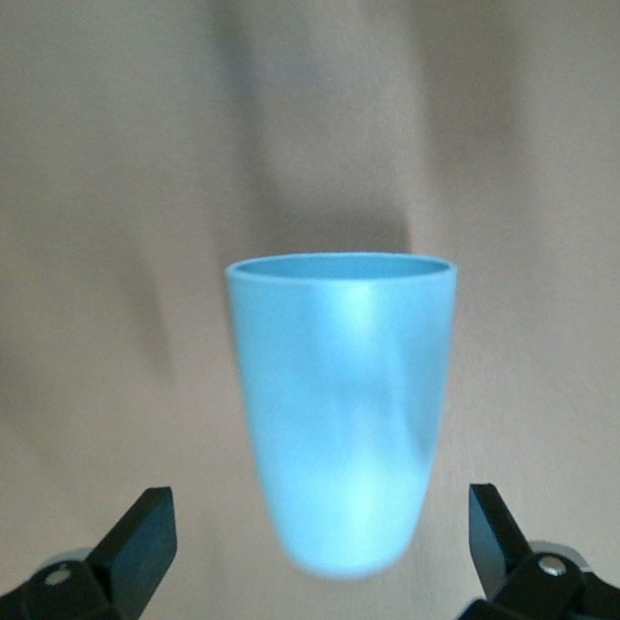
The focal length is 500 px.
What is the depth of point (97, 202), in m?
0.20
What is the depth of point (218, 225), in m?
0.20
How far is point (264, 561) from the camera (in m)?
0.22
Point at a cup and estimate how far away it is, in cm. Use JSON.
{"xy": [342, 332], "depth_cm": 15.5}
